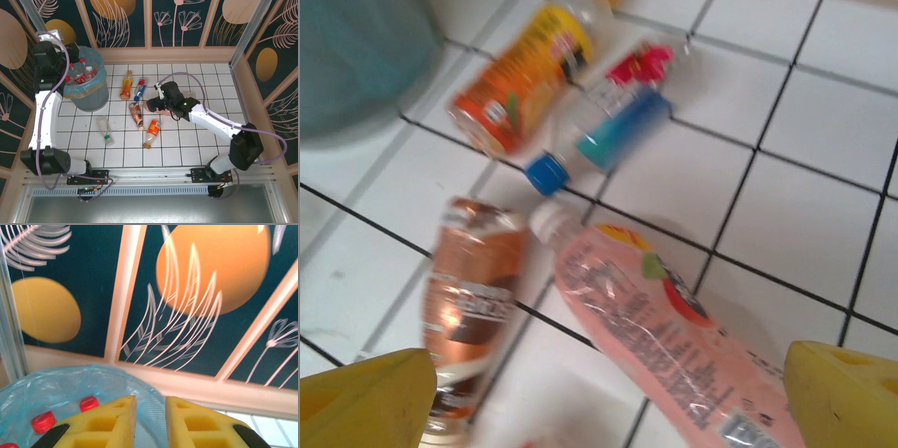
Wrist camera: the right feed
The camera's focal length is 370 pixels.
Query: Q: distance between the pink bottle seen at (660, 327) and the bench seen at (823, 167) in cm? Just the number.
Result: 20
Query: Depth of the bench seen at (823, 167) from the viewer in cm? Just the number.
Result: 30
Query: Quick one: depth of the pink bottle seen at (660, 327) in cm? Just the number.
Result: 20
